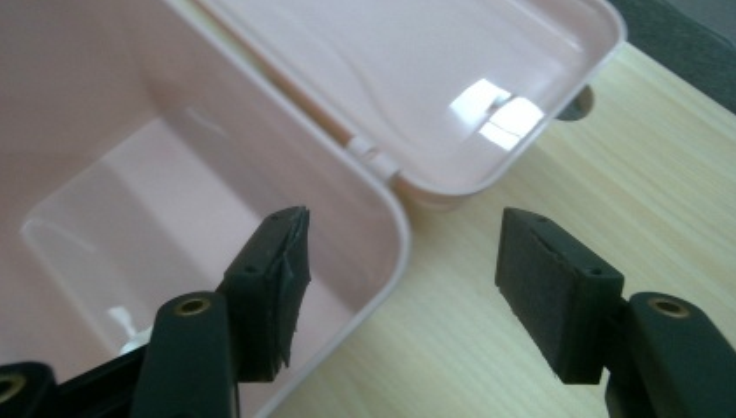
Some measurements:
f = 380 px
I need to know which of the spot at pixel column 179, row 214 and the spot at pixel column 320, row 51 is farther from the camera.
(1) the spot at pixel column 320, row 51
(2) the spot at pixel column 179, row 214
(1)
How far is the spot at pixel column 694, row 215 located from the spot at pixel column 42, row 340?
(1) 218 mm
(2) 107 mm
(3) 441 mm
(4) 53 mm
(3)
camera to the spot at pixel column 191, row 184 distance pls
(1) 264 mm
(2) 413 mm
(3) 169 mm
(1)
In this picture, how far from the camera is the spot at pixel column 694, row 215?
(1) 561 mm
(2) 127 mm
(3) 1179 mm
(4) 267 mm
(4)
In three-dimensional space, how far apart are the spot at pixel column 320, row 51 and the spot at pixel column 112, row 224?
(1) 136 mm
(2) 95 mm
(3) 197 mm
(3)
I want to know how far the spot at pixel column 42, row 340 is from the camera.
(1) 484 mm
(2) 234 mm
(2)
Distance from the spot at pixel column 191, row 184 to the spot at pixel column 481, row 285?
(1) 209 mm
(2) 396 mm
(1)
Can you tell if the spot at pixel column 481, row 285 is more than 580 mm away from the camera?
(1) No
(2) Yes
(1)
